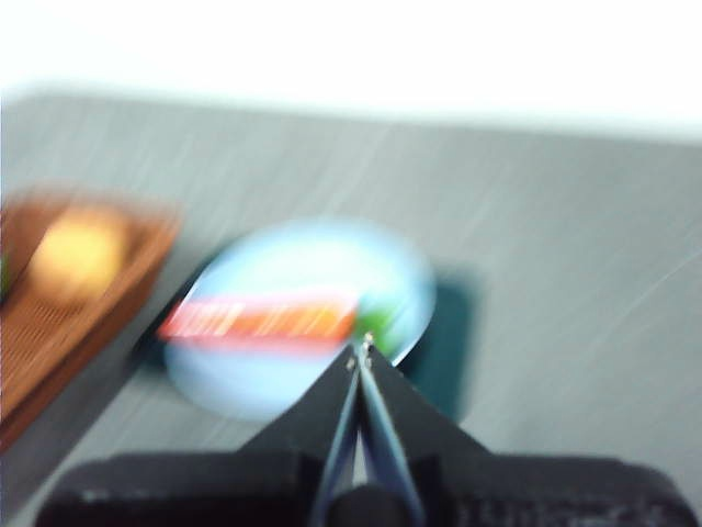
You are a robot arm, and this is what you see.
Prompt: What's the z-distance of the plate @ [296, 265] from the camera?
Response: About 461 mm from the camera.

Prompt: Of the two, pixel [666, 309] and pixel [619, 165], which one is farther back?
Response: Pixel [619, 165] is further.

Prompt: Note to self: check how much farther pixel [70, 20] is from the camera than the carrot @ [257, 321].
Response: Pixel [70, 20] is farther by 474 mm.

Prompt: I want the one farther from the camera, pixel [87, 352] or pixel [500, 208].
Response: Pixel [500, 208] is the more distant one.

